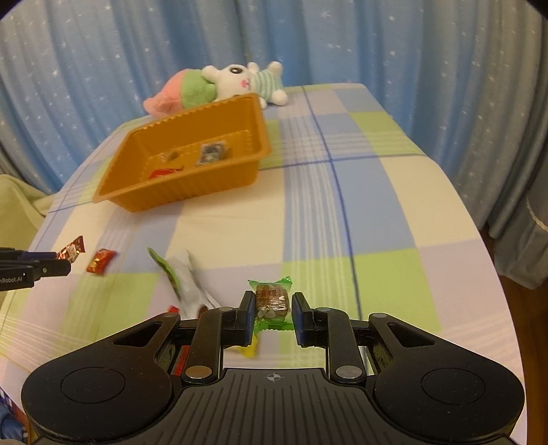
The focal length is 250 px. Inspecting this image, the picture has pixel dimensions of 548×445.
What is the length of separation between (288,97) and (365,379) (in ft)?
2.131

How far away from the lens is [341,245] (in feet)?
0.889

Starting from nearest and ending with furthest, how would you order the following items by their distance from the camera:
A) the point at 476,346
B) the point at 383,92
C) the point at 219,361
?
the point at 219,361
the point at 476,346
the point at 383,92

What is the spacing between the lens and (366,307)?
22.1 cm

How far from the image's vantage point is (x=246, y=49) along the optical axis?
602 mm

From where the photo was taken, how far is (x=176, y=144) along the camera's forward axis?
1.510 feet

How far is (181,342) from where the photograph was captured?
3.25 inches

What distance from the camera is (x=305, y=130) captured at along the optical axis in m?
0.446

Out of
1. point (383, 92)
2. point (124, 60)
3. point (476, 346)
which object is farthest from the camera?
point (383, 92)

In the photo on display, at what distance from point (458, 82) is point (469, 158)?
43.3cm

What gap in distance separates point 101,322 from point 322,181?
1.129 ft

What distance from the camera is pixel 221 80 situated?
0.490 m

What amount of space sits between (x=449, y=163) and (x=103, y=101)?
1454 mm

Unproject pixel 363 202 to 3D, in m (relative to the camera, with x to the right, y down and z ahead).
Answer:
(0.113, -0.043, 0.307)

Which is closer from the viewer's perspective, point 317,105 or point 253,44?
point 317,105

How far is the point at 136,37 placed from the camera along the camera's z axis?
0.537m

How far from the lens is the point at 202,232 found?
318 millimetres

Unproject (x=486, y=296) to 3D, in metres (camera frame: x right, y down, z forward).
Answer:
(0.221, 0.063, 0.193)

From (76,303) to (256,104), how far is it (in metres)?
0.416

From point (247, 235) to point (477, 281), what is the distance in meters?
0.270

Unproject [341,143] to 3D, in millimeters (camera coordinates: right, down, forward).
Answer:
(113, -155, 399)

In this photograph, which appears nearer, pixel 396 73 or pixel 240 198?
pixel 240 198

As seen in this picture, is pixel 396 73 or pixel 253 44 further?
pixel 396 73
